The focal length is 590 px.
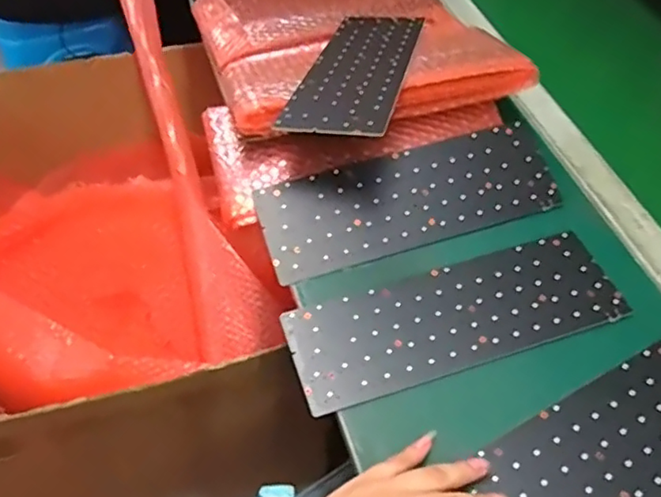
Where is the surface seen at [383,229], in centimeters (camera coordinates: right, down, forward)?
(4.8, -1.8, 53.7)

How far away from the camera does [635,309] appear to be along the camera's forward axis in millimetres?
496

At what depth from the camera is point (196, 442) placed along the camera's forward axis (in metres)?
0.775

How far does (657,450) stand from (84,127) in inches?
38.62

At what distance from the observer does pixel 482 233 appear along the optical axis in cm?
54.1

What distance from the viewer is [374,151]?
567 mm

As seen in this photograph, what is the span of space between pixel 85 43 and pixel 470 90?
0.997 metres

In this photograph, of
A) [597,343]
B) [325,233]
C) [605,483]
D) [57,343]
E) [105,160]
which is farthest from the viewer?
[105,160]

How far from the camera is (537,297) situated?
1.653 feet

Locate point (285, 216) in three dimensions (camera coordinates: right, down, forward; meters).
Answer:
(-0.041, -0.029, 0.530)

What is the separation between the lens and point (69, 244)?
34.95 inches

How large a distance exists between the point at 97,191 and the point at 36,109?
171 millimetres

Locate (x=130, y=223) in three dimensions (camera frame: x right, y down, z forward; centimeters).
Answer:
(-31.9, -4.0, 93.5)

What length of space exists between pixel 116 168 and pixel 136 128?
8.9 cm

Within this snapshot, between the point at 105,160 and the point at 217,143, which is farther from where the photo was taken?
the point at 105,160

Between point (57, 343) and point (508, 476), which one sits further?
point (57, 343)

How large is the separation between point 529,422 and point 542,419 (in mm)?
11

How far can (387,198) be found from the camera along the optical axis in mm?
547

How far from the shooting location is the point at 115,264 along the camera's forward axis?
0.886 m

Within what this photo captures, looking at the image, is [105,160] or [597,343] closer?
[597,343]

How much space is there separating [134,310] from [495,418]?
0.572 m

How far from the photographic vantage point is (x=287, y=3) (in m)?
0.721

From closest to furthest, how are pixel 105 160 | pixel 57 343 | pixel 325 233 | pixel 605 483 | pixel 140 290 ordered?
pixel 605 483
pixel 325 233
pixel 57 343
pixel 140 290
pixel 105 160
